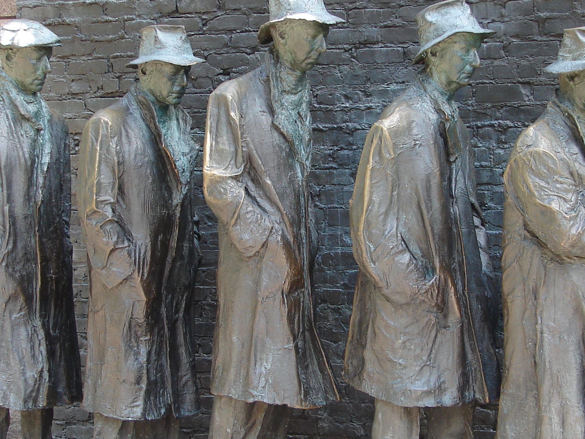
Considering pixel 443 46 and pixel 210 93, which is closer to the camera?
pixel 443 46

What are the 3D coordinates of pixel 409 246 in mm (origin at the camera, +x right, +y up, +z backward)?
(512, -119, -5318)

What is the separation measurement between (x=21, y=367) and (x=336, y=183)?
6.20 feet

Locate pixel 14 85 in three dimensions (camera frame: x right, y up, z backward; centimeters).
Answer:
(-143, 69, -627)

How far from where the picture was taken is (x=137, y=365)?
591 cm

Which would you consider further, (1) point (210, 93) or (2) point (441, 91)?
(1) point (210, 93)

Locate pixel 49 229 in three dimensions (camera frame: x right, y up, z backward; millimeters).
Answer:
(-1266, -51, -6340)

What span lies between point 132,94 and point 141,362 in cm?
133

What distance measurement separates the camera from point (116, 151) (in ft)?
19.3

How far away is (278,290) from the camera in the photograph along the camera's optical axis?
562cm

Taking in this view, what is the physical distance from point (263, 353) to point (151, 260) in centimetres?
78

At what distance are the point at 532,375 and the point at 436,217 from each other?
80cm

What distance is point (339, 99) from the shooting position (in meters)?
6.46

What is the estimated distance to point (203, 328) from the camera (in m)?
6.82

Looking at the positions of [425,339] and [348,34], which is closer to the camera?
[425,339]

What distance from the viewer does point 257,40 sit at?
21.2 feet

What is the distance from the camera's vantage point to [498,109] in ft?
20.1

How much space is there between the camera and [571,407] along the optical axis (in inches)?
199

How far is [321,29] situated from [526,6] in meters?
1.10

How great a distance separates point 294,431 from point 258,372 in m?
1.14

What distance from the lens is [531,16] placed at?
6.04 meters
